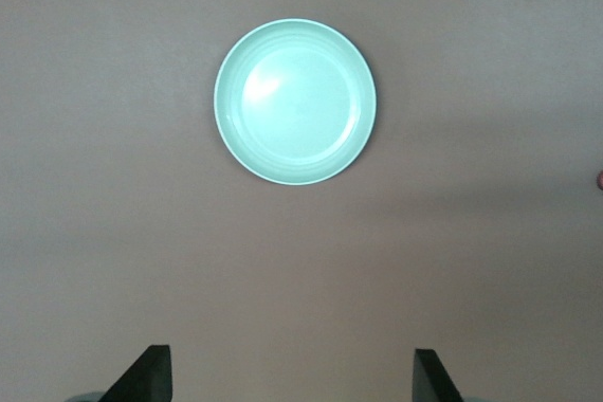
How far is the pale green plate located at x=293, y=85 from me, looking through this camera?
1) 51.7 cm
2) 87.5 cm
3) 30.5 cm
1
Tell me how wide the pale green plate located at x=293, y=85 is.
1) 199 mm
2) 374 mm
1
